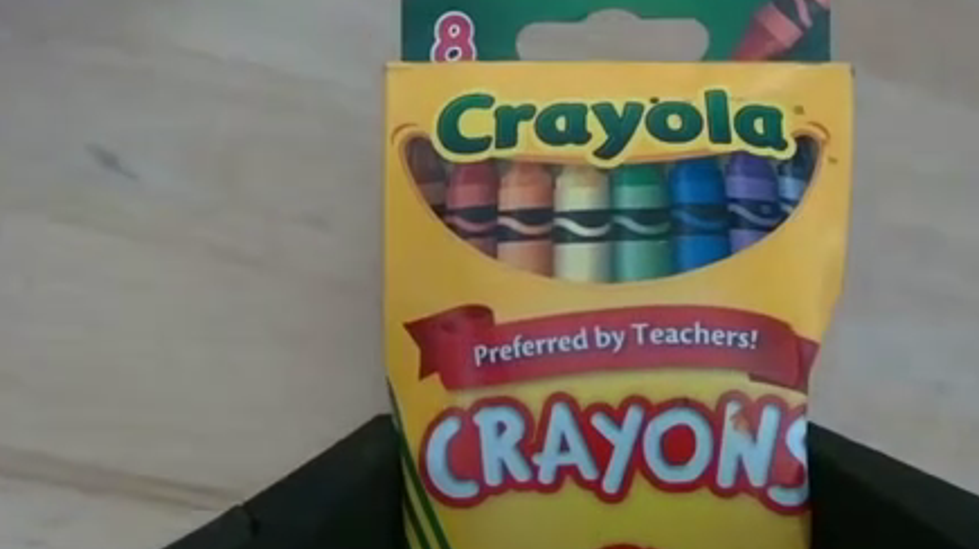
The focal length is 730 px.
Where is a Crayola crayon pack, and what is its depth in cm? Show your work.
Position in the image: (617, 192)
Edge pixels: (386, 337), (818, 346)
Apparent size = sqrt((818 - 386)**2 + (346 - 337)**2) = 432 px
Real size ~ 5.8 cm
Distance from the camera = focal length * real size / apparent size = 730 * 5.8 / 432 = 9.8 cm
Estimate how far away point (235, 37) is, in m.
0.18
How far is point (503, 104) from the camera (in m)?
0.10
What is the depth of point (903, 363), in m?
0.18
